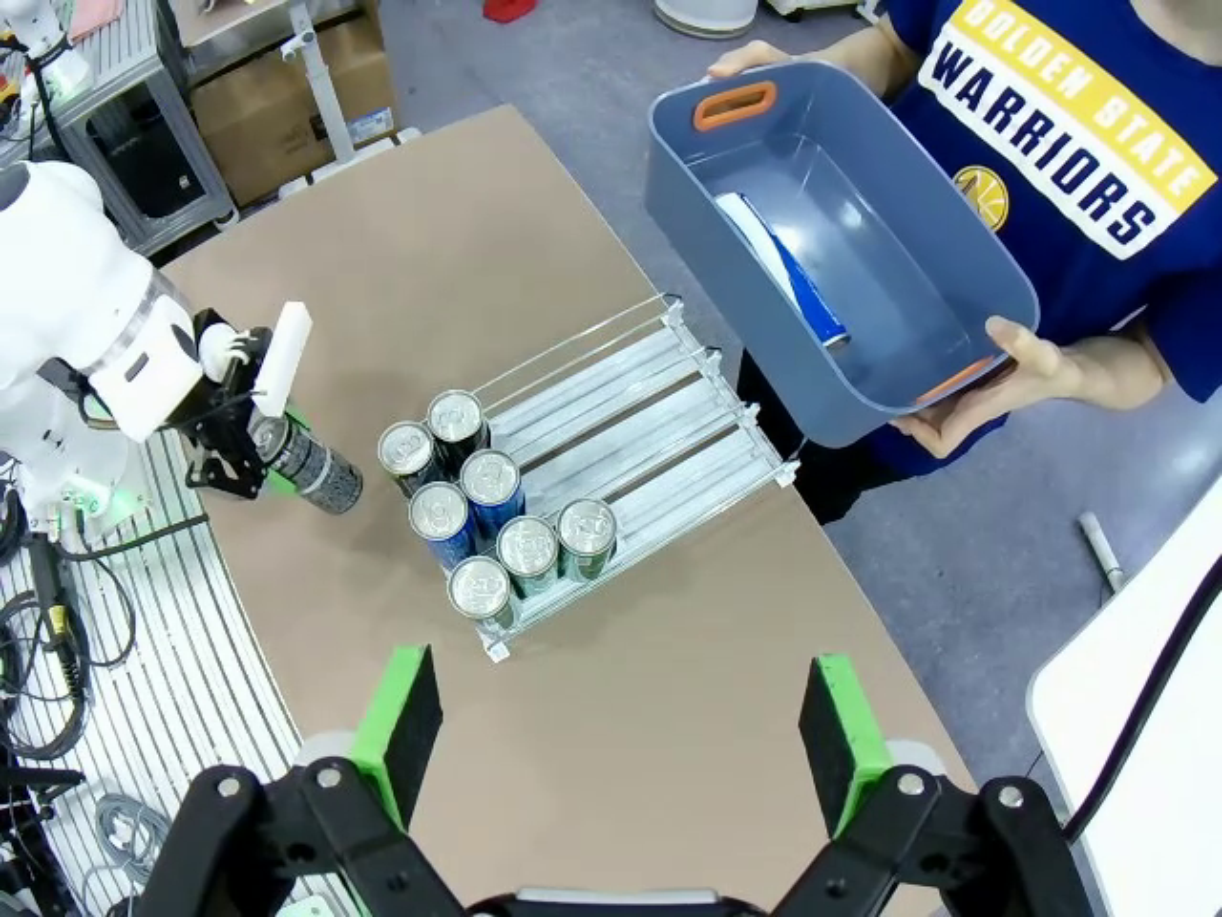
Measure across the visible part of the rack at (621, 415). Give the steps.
Physical size ≈ 26.1 cm
Opposite edges: (523, 363), (642, 559)
Size in the image = √((642 − 523)² + (559 − 363)²) = 229 px
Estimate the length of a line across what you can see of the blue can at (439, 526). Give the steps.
Physical size ≈ 4.7 cm
Opposite edges: (422, 538), (468, 506)
Size in the image = √((468 − 422)² + (538 − 506)²) = 56 px
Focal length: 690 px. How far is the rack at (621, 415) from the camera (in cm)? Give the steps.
Depth = focal length × physical size / size in the image = 690 × 26.1 / 229 = 78.6 cm
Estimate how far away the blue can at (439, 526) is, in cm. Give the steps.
Depth = focal length × physical size / size in the image = 690 × 4.7 / 56 = 57.9 cm
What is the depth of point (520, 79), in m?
2.06
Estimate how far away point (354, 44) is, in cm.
165.3
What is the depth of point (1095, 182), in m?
0.42
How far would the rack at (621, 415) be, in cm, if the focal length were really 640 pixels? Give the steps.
Depth = focal length × physical size / size in the image = 640 × 26.1 / 229 = 72.9 cm
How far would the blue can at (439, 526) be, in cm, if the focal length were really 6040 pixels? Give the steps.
Depth = focal length × physical size / size in the image = 6040 × 4.7 / 56 = 506.9 cm
